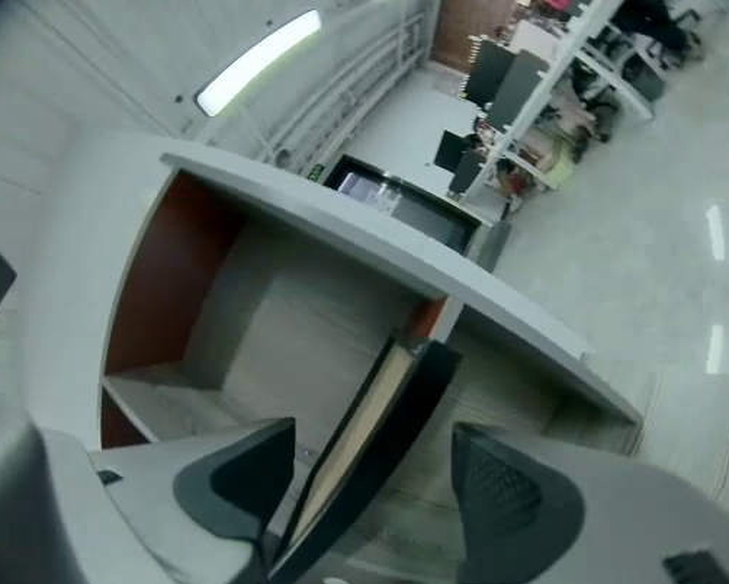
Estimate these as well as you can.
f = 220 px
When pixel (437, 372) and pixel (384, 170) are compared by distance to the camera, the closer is pixel (437, 372).
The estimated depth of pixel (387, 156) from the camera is 10.7 ft.
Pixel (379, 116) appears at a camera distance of 10.9 ft.
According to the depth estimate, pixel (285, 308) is 0.9 ft from the camera.
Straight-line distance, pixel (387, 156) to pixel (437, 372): 12.8 ft.
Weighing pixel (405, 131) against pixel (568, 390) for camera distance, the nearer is pixel (568, 390).
